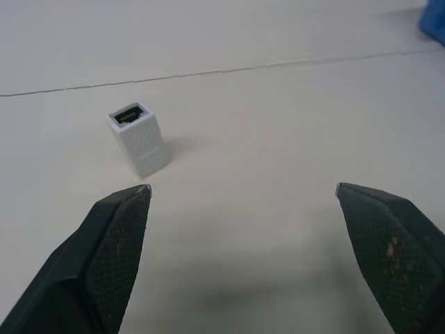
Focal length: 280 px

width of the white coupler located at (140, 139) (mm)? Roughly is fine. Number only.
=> 22
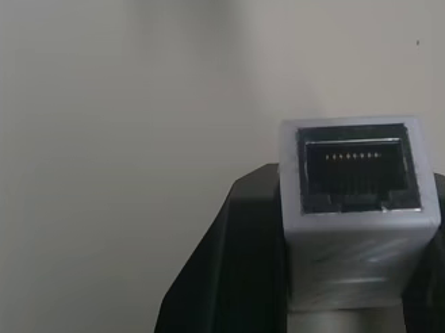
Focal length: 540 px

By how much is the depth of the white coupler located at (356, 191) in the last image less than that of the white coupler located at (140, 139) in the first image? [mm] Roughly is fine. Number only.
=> 72
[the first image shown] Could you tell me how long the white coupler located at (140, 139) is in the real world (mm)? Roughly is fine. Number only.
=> 39
